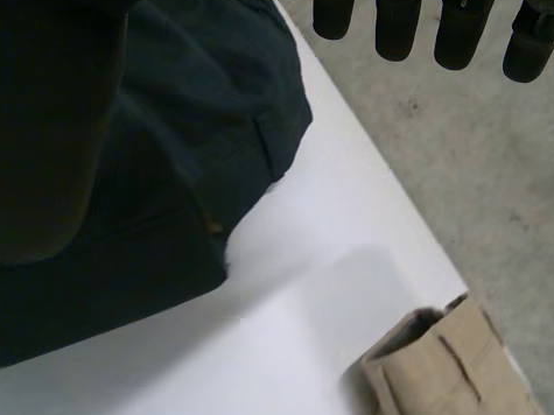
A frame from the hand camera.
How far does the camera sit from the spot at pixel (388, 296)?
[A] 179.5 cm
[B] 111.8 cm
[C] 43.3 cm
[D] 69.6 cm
C
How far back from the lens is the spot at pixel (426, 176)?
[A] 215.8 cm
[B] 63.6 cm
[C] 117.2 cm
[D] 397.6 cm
B
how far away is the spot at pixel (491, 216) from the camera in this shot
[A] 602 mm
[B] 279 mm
A
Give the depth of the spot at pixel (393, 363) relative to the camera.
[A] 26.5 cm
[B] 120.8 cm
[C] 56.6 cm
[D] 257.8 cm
A
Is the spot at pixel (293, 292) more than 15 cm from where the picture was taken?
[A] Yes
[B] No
A
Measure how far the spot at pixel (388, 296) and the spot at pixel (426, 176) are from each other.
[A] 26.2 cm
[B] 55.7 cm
A
